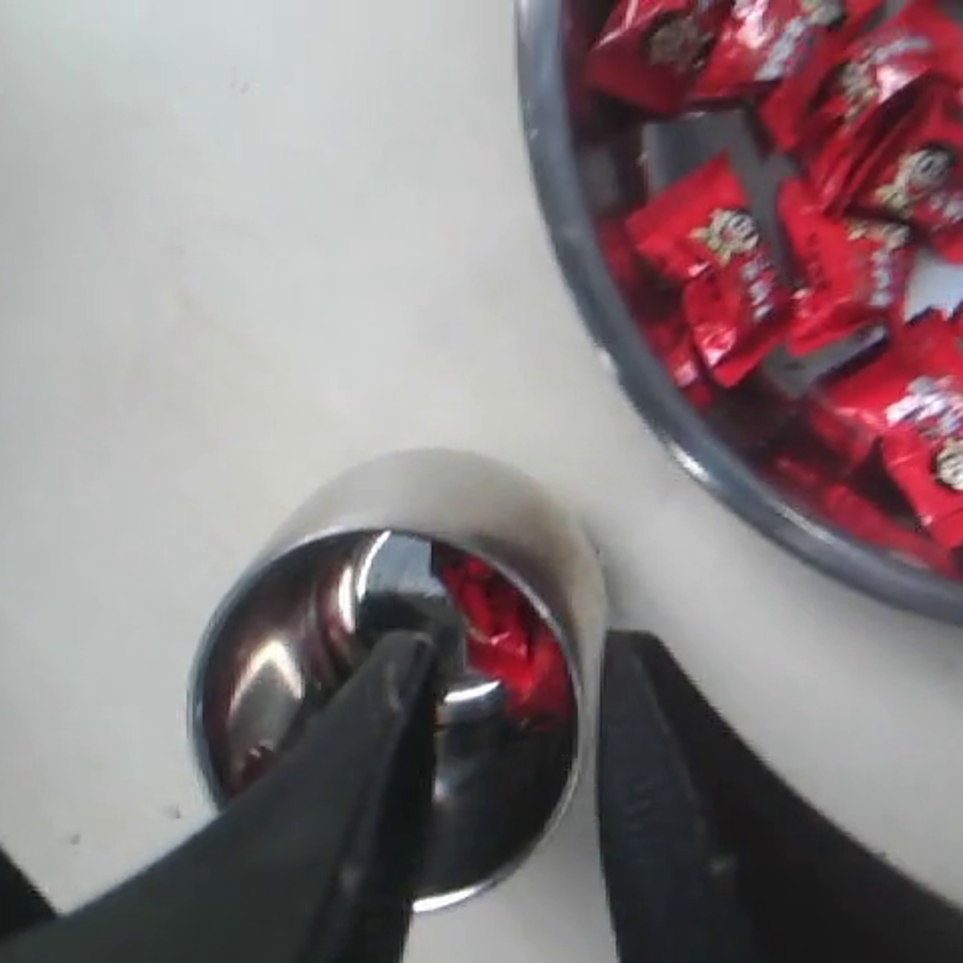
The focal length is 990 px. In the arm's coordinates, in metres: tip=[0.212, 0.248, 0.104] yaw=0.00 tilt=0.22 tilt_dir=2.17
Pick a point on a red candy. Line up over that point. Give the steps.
Red candy: at (959, 460)
Spot straight below the gripper: (554, 580)
Gap right in the picture ≈ 0.081 m
Gap up in the picture ≈ 0.014 m
Picture right, in the arm's axes = (cos(yaw), sin(yaw)) = (cos(0.00), sin(0.00)) = (1.000, 0.000)
Picture up, in the arm's axes = (-sin(yaw), cos(yaw)) = (0.000, 1.000)
Move = gap right · picture right + gap up · picture up = 0.081 · (1.000, 0.000) + 0.014 · (0.000, 1.000) = (0.081, 0.014) m
Goal = tip + move = (0.212, 0.248) + (0.081, 0.014) = (0.293, 0.262) m
Distance to move = √(0.081² + 0.014²) = 0.082 m
Lined up to begin with (within 0.02 m)? 0.082 ≥ 0.02, so no
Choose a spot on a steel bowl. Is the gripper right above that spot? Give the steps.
Steel bowl: at (598, 155)
Spot straight below the gripper: (554, 580)
Gap right in the picture ≈ 0.003 m
Gap up in the picture ≈ 0.074 m
Picture right, in the arm's axes = (cos(yaw), sin(yaw)) = (cos(0.00), sin(0.00)) = (1.000, 0.000)
Picture up, in the arm's axes = (-sin(yaw), cos(yaw)) = (0.000, 1.000)
Move = gap right · picture right + gap up · picture up = 0.003 · (1.000, 0.000) + 0.074 · (0.000, 1.000) = (0.003, 0.074) m
Goal = tip + move = (0.212, 0.248) + (0.003, 0.074) = (0.215, 0.322) m
Distance to move = √(0.003² + 0.074²) = 0.074 m
Lined up (within 0.02 m)? 0.074 ≥ 0.02, so no
